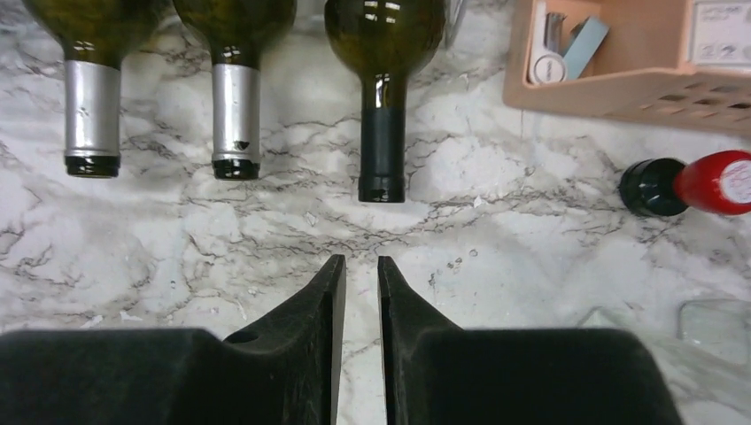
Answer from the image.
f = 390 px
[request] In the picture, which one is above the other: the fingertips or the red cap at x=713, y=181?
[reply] The red cap at x=713, y=181 appears above the fingertips in the picture.
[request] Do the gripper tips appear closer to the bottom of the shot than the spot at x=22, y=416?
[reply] No.
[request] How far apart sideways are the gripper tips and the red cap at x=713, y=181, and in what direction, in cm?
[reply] It comes to 18.5 cm right.
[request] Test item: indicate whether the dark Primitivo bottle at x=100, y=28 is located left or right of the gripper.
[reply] Looks like left.
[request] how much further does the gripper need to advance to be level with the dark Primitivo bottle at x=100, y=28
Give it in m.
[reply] Approximately 0.149 m.
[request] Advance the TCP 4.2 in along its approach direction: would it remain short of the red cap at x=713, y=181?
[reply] No.
